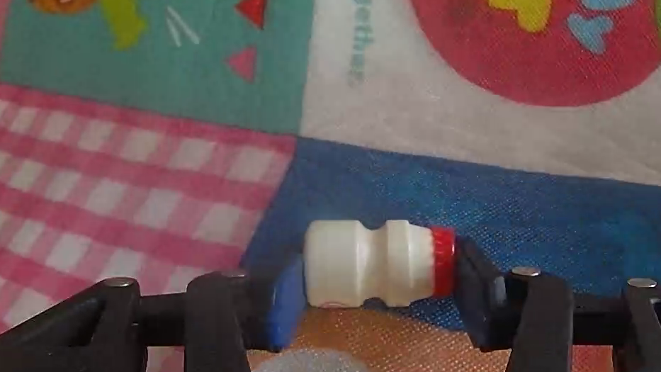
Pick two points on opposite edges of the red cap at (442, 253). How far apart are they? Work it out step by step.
Physical size ≈ 1.9 cm
Endpoints: (442, 227), (444, 295)
Size in pixels = √((444 - 442)² + (295 - 227)²) = 68 px
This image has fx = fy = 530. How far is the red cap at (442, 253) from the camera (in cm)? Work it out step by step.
Distance from the camera = focal length × physical size / size in pixels = 530 × 1.9 / 68 = 14.8 cm
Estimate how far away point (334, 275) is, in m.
0.14
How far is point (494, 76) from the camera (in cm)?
20.5
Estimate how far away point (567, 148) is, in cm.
20.2
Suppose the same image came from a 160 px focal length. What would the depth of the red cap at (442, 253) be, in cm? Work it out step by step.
Distance from the camera = focal length × physical size / size in pixels = 160 × 1.9 / 68 = 4.5 cm
